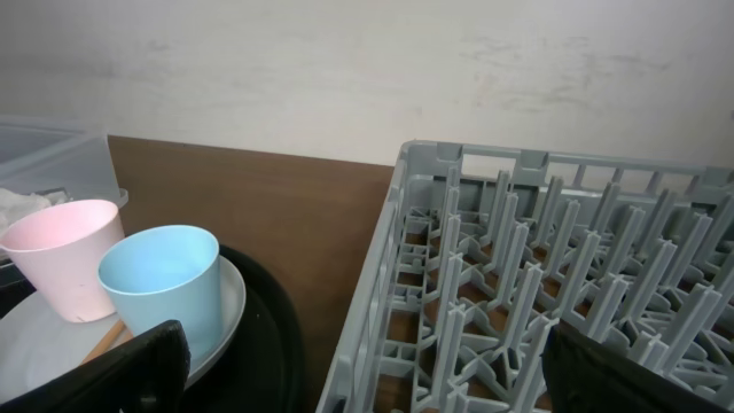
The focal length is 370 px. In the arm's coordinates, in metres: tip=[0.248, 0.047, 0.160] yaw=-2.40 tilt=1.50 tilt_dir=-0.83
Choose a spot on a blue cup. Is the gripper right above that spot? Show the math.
Blue cup: pixel (158, 267)
Where the gripper would land: below the picture
Offset right in the picture ≈ -0.160 m
Offset up in the picture ≈ 0.163 m
Picture right, in the arm's axes = (cos(yaw), sin(yaw)) = (cos(-2.40), sin(-2.40)) = (-0.737, -0.675)
Picture up, in the arm's axes = (-sin(yaw), cos(yaw)) = (0.675, -0.737)
Move = offset right · picture right + offset up · picture up = -0.160 · (-0.737, -0.675) + 0.163 · (0.675, -0.737) = (0.228, -0.012) m
Target = tip + move = (0.248, 0.047) + (0.228, -0.012) = (0.476, 0.035) m
Distance to move = √(0.228² + (-0.012)²) = 0.228 m
Lined up (within 0.02 m)? 0.228 ≥ 0.02, so no
